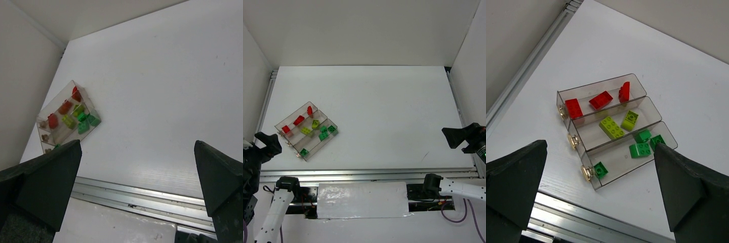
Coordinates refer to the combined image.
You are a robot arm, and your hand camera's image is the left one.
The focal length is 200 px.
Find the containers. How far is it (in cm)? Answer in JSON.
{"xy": [53, 100], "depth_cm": 84.4}
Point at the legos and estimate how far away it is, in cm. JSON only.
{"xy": [67, 121], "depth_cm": 80.1}
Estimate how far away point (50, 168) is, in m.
0.103
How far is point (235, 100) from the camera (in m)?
0.506
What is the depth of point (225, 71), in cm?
55.3
